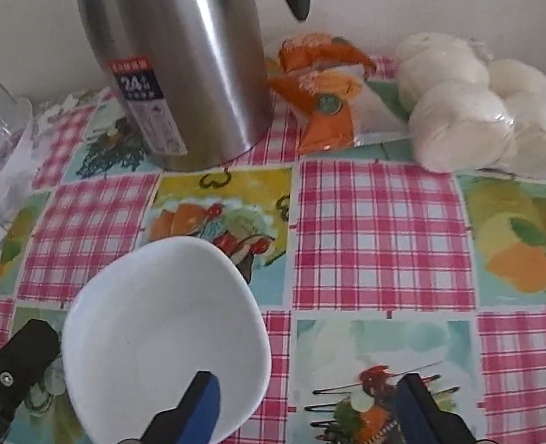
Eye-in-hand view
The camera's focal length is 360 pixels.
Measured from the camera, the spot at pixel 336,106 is 10.4 in away.
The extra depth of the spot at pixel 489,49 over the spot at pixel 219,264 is 7.3 in.
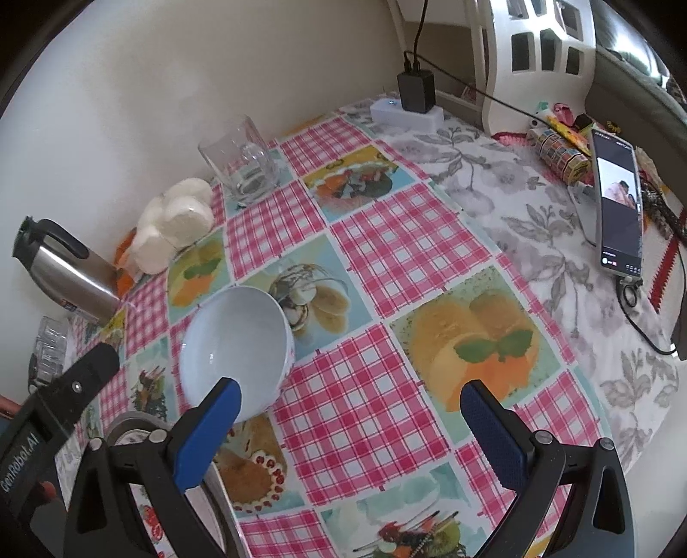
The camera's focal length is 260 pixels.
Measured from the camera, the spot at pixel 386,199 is 11.0 in away.
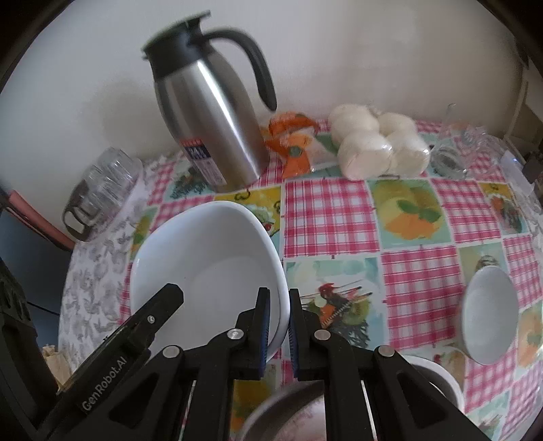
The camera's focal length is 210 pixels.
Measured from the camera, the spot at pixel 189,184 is 14.6 in away.
